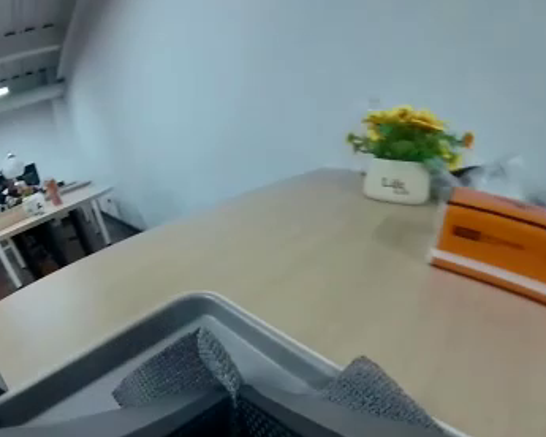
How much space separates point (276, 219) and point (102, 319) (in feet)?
0.935

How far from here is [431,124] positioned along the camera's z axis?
1.246 feet

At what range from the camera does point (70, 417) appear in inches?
3.03

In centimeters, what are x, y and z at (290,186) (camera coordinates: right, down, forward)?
(4.4, -8.2, 61.3)

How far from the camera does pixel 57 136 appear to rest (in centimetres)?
326.5

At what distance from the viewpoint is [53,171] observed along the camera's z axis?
3.212m

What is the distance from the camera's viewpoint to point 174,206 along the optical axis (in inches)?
65.82

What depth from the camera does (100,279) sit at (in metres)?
0.249

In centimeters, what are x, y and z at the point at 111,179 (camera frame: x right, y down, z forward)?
(-180.0, -51.5, 238.7)

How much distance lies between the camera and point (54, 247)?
107.2 centimetres

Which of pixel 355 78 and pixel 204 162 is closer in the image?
pixel 355 78

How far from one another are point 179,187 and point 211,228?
4.261 ft

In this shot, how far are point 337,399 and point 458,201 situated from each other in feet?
0.707

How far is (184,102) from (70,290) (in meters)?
1.263

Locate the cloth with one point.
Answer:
(190, 366)

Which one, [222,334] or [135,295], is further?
[135,295]

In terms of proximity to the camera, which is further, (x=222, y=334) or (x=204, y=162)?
(x=204, y=162)

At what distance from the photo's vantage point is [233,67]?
95.3cm
